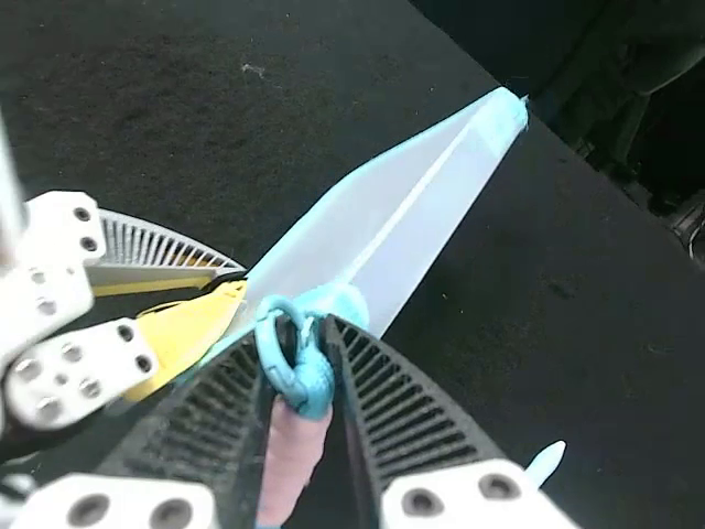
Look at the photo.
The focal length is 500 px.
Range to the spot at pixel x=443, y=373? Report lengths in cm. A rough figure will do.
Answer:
30
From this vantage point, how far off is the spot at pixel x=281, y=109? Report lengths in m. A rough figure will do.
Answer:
0.38
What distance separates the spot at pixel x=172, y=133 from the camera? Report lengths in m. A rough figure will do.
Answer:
0.34
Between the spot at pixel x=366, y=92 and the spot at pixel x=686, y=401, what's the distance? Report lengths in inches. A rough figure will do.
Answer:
13
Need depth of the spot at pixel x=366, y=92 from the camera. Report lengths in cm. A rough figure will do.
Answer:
41
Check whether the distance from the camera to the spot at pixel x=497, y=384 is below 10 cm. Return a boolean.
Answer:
false
